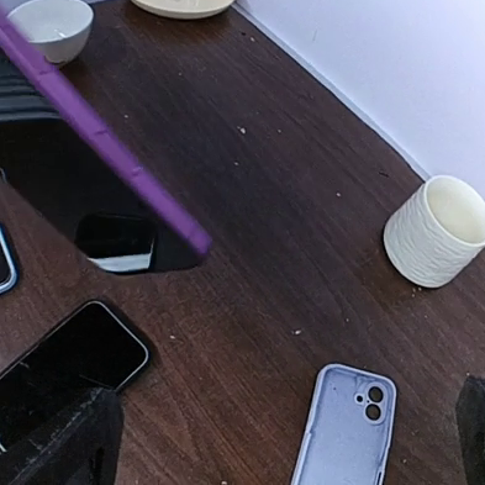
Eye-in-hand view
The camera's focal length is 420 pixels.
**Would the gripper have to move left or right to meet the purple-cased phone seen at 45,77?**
Left

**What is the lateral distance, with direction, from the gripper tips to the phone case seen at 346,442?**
Right by 0.052 metres

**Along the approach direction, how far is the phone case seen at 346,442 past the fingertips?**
0.132 metres

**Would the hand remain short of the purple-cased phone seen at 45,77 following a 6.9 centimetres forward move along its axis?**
Nope

